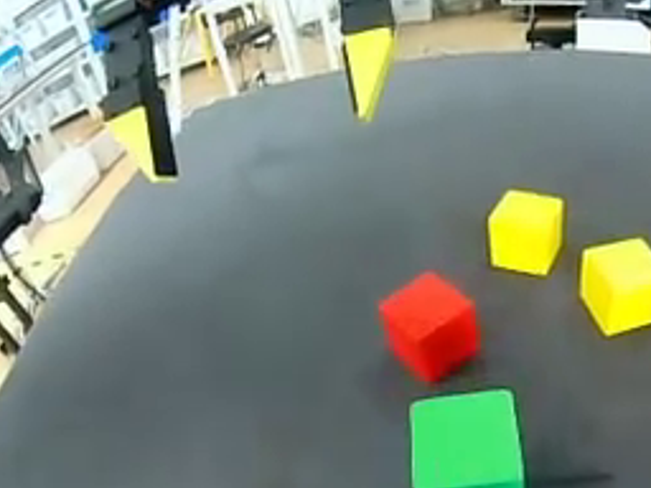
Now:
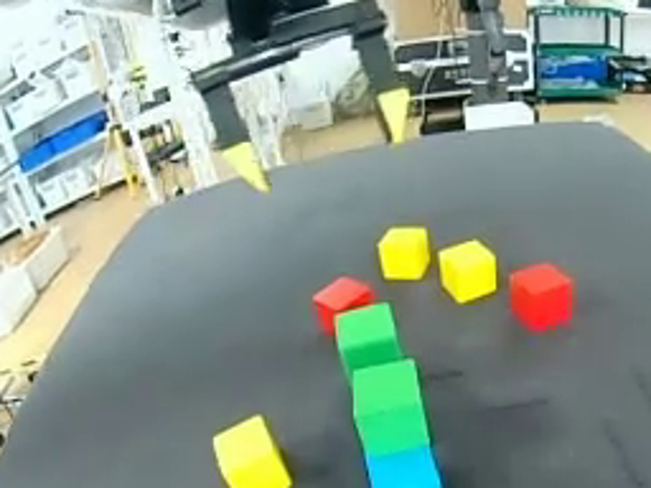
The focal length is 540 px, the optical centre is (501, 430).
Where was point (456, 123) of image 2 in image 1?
[566, 34]
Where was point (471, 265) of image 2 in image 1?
[634, 286]
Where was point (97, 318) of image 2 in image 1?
[103, 266]
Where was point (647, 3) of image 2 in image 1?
out of view
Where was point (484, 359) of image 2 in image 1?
[638, 456]
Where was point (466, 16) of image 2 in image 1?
out of view
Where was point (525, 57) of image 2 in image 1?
out of view
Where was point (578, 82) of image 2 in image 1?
out of view
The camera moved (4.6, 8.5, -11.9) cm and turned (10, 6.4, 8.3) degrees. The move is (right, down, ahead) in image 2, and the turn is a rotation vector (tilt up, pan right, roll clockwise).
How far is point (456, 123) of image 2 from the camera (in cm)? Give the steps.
In image 1: (566, 34)
Lens distortion: too large to triangulate
Estimated depth ~ 291.7 cm
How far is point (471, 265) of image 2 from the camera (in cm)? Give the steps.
In image 1: (634, 286)
Lens distortion: too large to triangulate
Estimated depth ~ 35.8 cm
